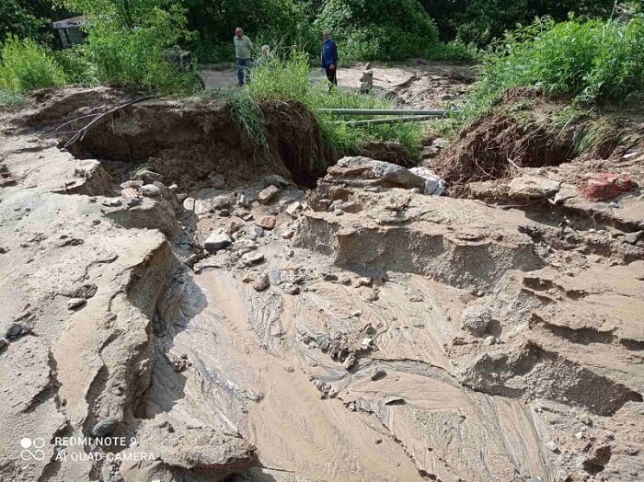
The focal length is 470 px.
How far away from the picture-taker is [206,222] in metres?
5.25

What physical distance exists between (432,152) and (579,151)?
2332 mm

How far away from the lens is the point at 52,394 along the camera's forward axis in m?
2.51

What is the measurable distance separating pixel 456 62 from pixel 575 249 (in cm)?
1047

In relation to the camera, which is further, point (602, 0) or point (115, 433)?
point (602, 0)

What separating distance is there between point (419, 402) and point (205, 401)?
1386 mm

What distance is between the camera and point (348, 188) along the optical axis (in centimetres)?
465

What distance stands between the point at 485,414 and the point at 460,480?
1.54 feet

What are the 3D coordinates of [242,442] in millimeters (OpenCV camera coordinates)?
(-413, 1048, 2432)

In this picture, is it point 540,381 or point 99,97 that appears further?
point 99,97

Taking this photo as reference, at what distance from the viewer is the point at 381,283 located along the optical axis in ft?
13.0

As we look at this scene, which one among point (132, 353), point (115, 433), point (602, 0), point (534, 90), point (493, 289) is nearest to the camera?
point (115, 433)

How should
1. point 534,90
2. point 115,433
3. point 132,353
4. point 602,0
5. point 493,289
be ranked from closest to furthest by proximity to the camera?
point 115,433, point 132,353, point 493,289, point 534,90, point 602,0

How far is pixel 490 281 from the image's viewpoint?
3.59 meters

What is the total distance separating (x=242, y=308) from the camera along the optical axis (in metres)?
3.91

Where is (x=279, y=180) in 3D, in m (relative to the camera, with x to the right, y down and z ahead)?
(-0.53, -0.74, 5.77)

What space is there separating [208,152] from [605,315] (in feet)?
15.6

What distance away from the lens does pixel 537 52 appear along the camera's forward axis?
5402 millimetres

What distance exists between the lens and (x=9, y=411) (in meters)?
2.36

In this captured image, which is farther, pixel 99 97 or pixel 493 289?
pixel 99 97

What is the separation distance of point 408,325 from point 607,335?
1.30 metres

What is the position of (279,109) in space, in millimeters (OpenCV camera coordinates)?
(-537, -1646, 5883)

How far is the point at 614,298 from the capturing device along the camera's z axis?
9.82 feet
